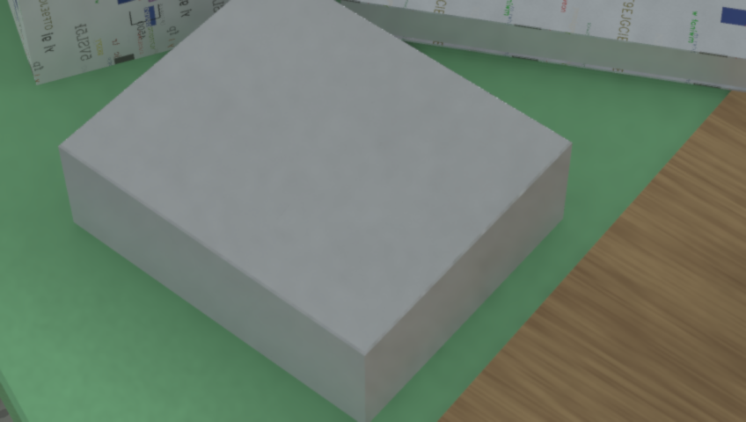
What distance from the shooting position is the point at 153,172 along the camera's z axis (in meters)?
0.722

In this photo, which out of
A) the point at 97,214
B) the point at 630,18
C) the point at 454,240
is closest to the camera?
the point at 454,240

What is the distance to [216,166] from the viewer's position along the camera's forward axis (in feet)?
2.374

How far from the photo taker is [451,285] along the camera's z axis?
0.706 meters

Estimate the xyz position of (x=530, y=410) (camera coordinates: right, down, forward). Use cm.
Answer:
(5.8, 7.3, 71.4)

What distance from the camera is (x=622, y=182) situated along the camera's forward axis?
2.561 feet

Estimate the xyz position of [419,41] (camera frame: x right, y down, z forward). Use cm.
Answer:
(2.0, -7.2, 82.3)

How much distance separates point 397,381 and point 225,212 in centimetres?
8.8

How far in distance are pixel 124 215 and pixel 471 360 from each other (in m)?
0.141

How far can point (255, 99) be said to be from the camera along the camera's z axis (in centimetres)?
74.3

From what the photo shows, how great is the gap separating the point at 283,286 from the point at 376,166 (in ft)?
0.208

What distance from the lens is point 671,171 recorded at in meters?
0.782

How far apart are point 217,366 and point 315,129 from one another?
96 mm

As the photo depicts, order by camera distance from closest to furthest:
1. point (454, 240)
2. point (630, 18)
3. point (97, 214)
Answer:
point (454, 240)
point (97, 214)
point (630, 18)

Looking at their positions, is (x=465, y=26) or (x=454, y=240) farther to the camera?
(x=465, y=26)

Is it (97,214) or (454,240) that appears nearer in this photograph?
(454,240)

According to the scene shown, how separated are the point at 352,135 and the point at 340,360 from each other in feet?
0.303

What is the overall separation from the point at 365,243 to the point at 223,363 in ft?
0.246

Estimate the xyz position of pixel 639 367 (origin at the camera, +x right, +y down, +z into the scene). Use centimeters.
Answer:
(9.9, 5.8, 72.5)

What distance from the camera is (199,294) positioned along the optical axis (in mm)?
733

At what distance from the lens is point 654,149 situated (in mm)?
791

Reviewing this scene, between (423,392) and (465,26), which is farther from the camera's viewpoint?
(465,26)

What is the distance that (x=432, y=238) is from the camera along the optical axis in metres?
0.703
